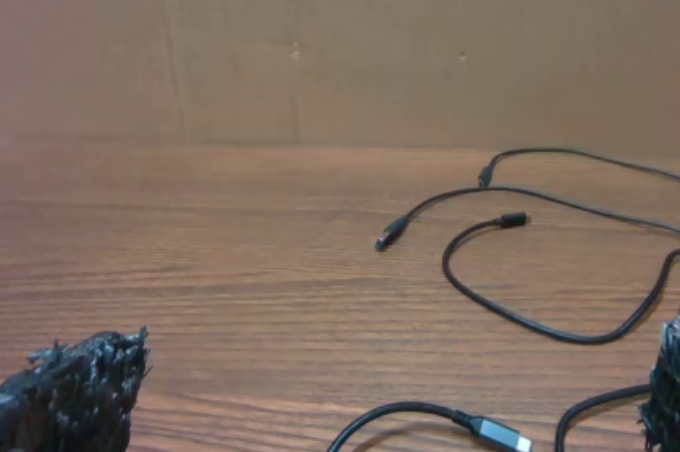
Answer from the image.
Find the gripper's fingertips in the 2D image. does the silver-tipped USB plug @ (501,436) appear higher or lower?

Lower

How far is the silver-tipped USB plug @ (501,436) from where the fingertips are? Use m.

Approx. 0.218 meters

